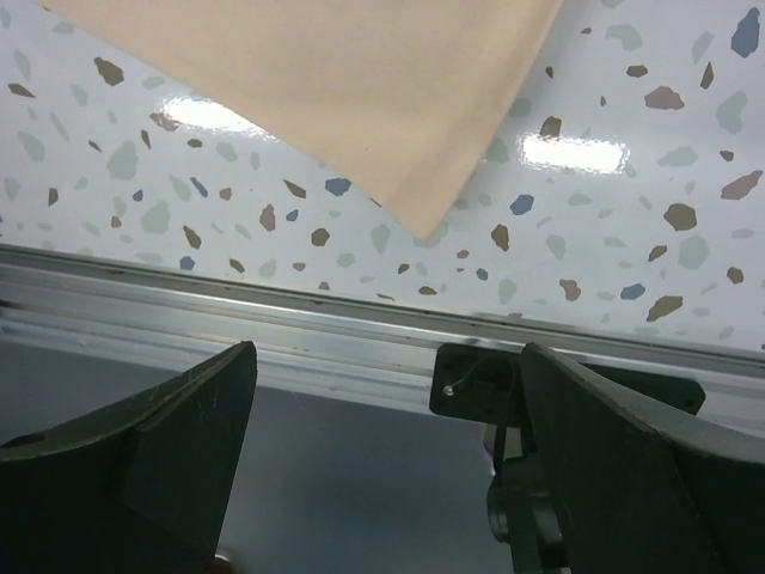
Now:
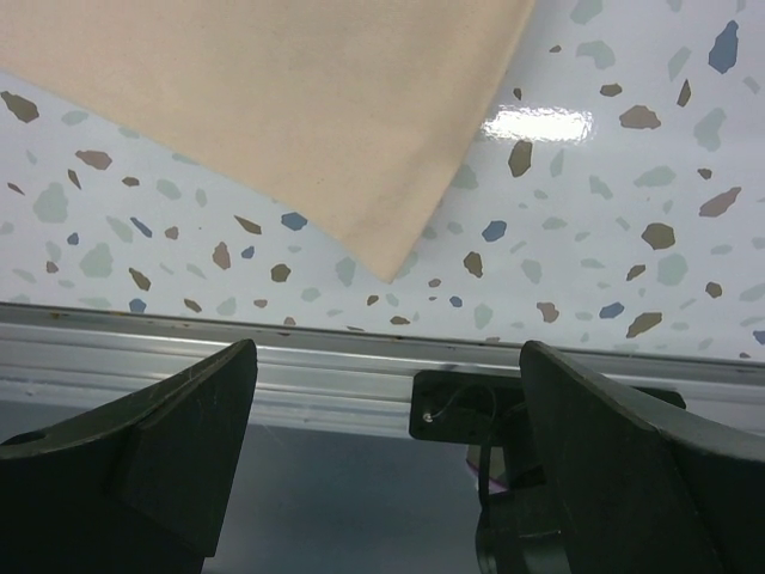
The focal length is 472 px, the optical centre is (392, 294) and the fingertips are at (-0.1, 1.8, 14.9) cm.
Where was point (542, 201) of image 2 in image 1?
[568, 177]
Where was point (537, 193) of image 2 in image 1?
[564, 168]
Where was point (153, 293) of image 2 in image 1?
[202, 251]
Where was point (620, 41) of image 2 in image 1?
[647, 25]
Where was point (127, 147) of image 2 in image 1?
[195, 111]
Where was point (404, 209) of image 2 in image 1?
[439, 179]
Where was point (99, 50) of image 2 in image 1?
[183, 22]
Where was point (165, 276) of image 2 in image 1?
[215, 235]
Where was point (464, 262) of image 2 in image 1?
[492, 234]
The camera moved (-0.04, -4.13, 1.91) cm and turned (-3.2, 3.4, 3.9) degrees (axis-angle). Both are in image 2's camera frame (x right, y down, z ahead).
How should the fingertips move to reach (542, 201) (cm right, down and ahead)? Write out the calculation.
Match in image 1: (568, 177)
Lens distortion: small
Corrected for the turn = (568, 177) rotated by (3.2, -3.4, -3.9) degrees = (530, 140)
Parallax in y = 140 - 201 = -61 px
Pixels from centre = 140 - 294 = -154 px
Depth = (focal length * move down - pixels from centre * move ahead) / parallax = (472 * (-4.13) - (-154) * 1.91) / (-61) = (-1949.36 - (-294.14)) / (-61) = -1655.22 / (-61) = 27.1 cm
Right of the camera = (x - centre x) * depth / focal length = (542 - 392) * 27.1 / 472 = 8.6 cm
Down from the camera = (y - centre y) * depth / focal length = (201 - 294) * 27.1 / 472 = -5.3 cm
Offset = (right, down, depth) - fingertips = (8.6, -5.3, 27.1) - (-0.1, 1.8, 14.9) = (8.7, -7.1, 12.2) cm
Is that point where the fingertips would close? no
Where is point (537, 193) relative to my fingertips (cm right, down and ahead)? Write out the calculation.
Match in image 1: (564, 168)
Lens distortion: small
Corrected for the turn = (564, 168) rotated by (3.2, -3.4, -3.9) degrees = (526, 132)
Parallax in y = 132 - 193 = -61 px
Pixels from centre = 132 - 294 = -162 px
Depth = (focal length * move down - pixels from centre * move ahead) / parallax = (472 * (-4.13) - (-162) * 1.91) / (-61) = (-1949.36 - (-309.42)) / (-61) = -1639.94 / (-61) = 26.9 cm
Right of the camera = (x - centre x) * depth / focal length = (537 - 392) * 26.9 / 472 = 8.3 cm
Down from the camera = (y - centre y) * depth / focal length = (193 - 294) * 26.9 / 472 = -5.8 cm
Offset = (right, down, depth) - fingertips = (8.3, -5.8, 26.9) - (-0.1, 1.8, 14.9) = (8.4, -7.6, 12.0) cm
Is that point where the fingertips would close? no
